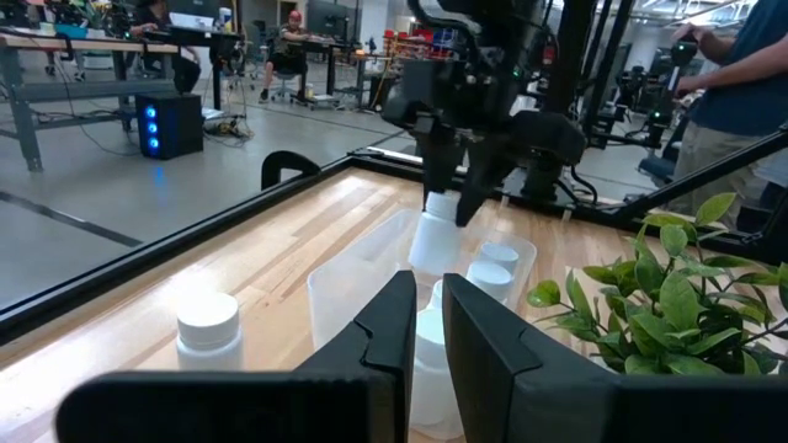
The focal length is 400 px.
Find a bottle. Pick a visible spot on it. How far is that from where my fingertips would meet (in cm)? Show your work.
Where the fingertips would meet: pixel (433, 295), depth ≈ 11.0 cm
Bottle: pixel (209, 320), depth ≈ 24.1 cm
Forward = object depth - fingertip depth = 24.1 - 11.0 = 13.1 cm
Right of the fingertips ≈ -12.4 cm
Down from the fingertips ≈ 3.9 cm
Straight-line distance = √(forward² + right² + down²) = √(13.1² + (-12.4)² + 3.9²) = 18.5 cm
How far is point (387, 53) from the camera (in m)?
4.38
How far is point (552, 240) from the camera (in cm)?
59.9
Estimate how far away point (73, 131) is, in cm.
359.7
